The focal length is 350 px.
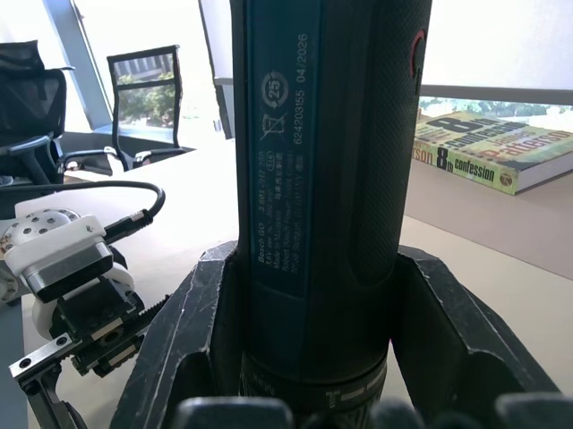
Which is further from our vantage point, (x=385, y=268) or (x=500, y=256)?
(x=500, y=256)

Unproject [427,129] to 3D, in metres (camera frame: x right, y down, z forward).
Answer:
(0.232, -0.142, 0.592)

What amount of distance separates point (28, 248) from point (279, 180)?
179 mm

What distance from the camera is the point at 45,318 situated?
202 mm

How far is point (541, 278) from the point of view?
0.969 feet

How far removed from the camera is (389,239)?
70 mm

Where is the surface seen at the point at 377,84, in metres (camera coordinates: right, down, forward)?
(0.015, -0.022, 0.059)

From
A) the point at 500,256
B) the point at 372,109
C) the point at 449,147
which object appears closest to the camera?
the point at 372,109

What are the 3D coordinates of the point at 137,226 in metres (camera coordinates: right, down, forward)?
(-0.094, 0.009, 0.214)

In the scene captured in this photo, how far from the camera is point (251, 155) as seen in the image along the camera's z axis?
0.215 feet

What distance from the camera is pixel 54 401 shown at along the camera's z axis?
0.590ft

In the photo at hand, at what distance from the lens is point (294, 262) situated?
0.220ft

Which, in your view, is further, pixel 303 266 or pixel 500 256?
pixel 500 256

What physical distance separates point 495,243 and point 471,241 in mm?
22

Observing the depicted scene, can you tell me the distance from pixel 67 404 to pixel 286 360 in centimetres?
17.7

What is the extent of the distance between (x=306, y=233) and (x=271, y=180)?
1.2cm

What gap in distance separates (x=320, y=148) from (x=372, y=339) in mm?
44

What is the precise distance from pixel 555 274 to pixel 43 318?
0.38 meters

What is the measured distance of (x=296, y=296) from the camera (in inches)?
2.73

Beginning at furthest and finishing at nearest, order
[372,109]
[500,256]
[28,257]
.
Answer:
[500,256]
[28,257]
[372,109]

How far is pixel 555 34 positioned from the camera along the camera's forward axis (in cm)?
67.2

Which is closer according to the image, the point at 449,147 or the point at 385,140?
the point at 385,140

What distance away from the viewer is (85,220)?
0.632 ft
